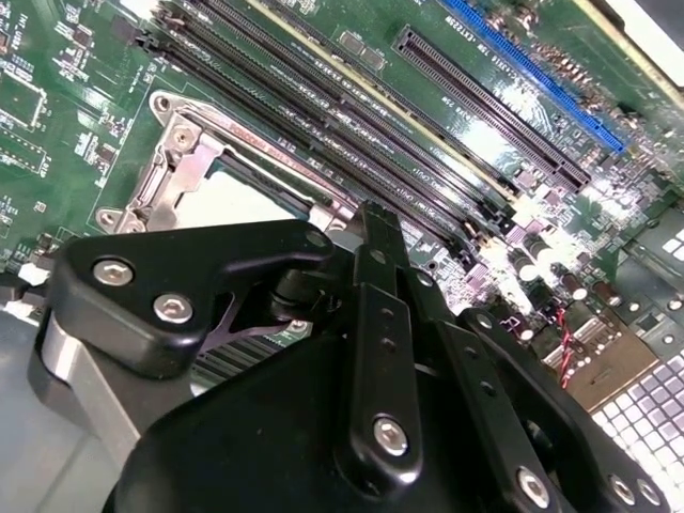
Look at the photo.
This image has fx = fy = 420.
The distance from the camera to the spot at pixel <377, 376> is 0.073 m.
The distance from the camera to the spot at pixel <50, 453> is 0.159 m.
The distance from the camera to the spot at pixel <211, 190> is 0.162 m.
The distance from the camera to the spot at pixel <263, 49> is 0.144 m.
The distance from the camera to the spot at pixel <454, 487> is 0.068 m.
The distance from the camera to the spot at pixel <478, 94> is 0.146 m.
